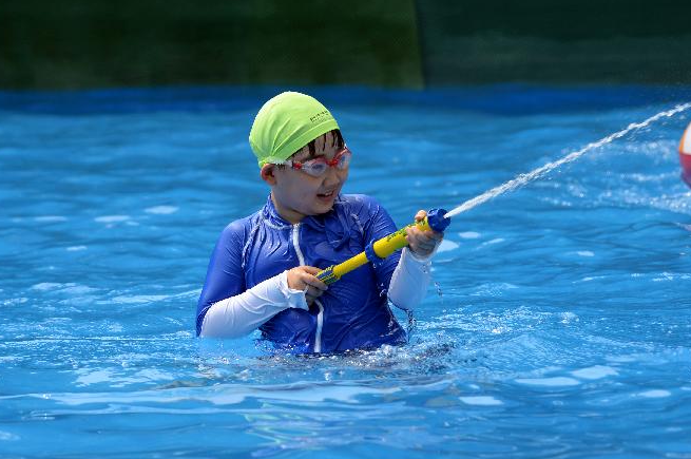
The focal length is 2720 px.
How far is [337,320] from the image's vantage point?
896 centimetres

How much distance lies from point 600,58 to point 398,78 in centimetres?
160

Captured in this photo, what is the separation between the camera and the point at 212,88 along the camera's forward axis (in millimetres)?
21440

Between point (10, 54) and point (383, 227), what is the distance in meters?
12.6

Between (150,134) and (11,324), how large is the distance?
778cm

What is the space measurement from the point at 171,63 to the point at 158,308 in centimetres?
1009

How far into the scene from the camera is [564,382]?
28.9 feet

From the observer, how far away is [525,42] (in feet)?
68.9

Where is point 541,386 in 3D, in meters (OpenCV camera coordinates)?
(0.63, 0.50, 8.70)

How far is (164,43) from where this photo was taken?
842 inches

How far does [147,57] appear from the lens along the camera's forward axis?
21.4 m

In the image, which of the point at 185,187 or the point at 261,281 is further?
the point at 185,187

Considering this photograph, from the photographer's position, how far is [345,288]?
8994 mm

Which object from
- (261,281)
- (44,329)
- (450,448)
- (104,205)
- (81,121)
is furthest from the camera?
(81,121)

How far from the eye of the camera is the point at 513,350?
945cm

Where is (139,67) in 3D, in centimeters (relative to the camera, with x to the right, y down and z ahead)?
(-162, -128, 2140)

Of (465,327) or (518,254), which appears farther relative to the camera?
(518,254)

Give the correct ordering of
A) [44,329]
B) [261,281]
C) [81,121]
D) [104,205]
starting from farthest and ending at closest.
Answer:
[81,121] → [104,205] → [44,329] → [261,281]

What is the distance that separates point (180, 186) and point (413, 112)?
447 centimetres

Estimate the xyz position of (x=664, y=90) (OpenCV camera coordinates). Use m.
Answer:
(2.39, -1.04, 20.35)

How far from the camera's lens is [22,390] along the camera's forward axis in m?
8.93

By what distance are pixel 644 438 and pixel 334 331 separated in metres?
1.65

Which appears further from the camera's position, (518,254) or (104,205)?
(104,205)
